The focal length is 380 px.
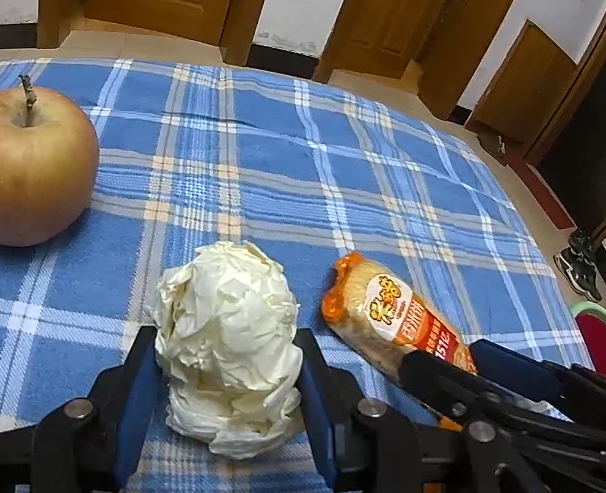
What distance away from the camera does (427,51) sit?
257.4 cm

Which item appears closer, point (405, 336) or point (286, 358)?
point (286, 358)

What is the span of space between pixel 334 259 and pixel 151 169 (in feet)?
0.365

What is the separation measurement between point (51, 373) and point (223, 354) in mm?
74

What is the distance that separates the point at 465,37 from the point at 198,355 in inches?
97.19

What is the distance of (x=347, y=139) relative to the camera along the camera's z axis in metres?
0.290

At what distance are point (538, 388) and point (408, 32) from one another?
2.505 meters

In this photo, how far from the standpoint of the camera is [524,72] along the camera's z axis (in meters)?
1.979

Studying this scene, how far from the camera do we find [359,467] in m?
0.068

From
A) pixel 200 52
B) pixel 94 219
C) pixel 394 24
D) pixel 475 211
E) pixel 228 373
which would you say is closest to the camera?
pixel 228 373

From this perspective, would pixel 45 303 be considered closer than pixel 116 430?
No

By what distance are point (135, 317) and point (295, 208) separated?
111 millimetres

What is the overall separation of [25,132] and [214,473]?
0.142m

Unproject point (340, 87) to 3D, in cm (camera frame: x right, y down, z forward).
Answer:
(22.5, -83.8, 187.5)

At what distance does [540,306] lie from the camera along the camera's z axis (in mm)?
265

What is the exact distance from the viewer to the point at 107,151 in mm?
188

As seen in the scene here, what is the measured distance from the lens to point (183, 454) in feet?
0.367

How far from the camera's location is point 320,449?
78mm

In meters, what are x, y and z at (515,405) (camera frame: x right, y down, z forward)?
(0.074, 0.052, 0.103)

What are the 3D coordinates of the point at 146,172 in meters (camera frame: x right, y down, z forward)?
(-0.084, -0.040, 0.188)

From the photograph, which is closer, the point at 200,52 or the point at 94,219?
the point at 94,219

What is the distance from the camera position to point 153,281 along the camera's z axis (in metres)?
0.151

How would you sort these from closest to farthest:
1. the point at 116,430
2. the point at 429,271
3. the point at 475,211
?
the point at 116,430
the point at 429,271
the point at 475,211
